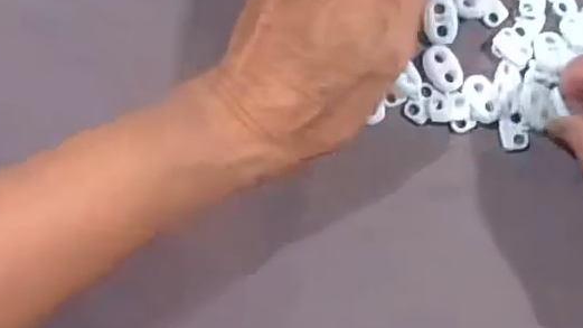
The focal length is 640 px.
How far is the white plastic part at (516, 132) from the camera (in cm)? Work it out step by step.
Edge pixels: (513, 112), (513, 152)
Physical span ≈ 1.8 cm
Apparent span = 152 - 112 = 40 px
Distance = focal length × physical span / apparent span = 640 × 1.8 / 40 = 28.8 cm
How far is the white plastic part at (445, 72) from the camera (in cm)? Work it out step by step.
Edge pixels: (443, 45), (443, 93)
Physical span ≈ 2.2 cm
Apparent span = 93 - 45 = 48 px
Distance = focal length × physical span / apparent span = 640 × 2.2 / 48 = 29.3 cm
